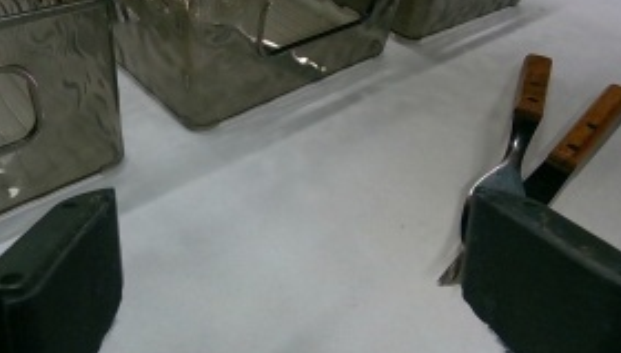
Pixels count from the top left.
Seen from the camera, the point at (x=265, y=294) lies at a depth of 0.171 m.
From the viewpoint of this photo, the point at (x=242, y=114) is 0.246 m away.
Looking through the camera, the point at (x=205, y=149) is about 0.222 m away.
